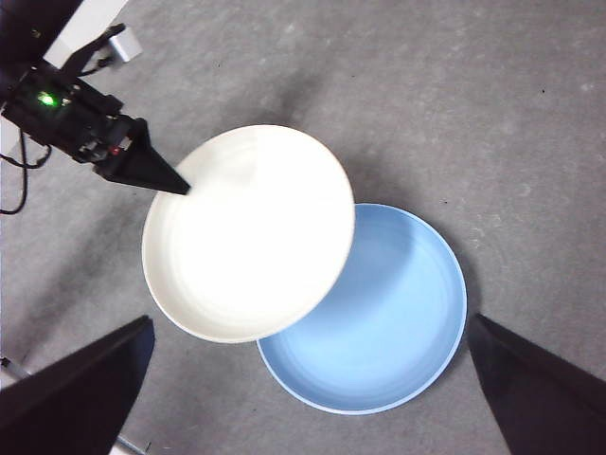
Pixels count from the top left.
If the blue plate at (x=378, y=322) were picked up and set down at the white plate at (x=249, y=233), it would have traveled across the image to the left.
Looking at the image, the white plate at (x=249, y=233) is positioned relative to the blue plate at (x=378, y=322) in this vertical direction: up.
